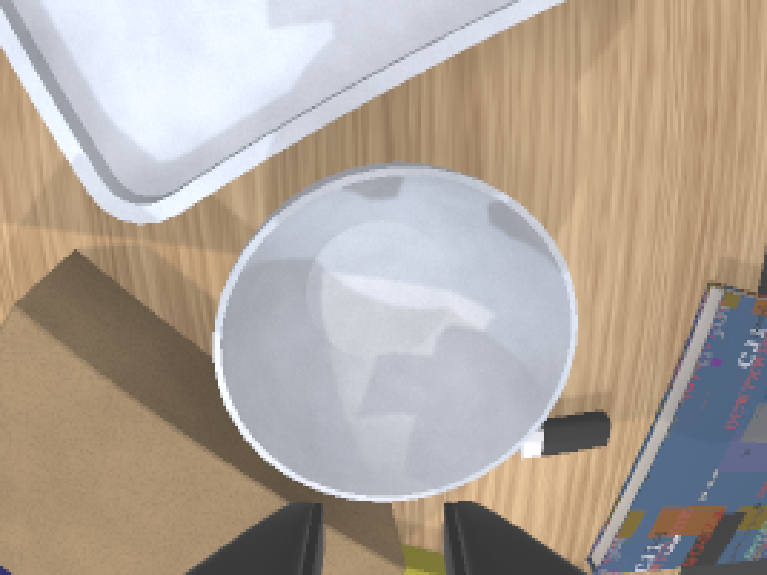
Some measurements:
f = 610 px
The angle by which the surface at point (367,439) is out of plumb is 23 deg.
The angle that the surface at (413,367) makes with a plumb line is 49 deg.
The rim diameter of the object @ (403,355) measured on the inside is 10.0 centimeters.
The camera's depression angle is 68 deg.
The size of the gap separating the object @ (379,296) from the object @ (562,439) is 4.0 centimeters.
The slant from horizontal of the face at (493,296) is 51 deg.
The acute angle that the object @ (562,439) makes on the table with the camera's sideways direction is 1 deg.
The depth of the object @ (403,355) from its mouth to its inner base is 5.0 centimeters.
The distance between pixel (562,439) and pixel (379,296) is 9.8 centimeters.
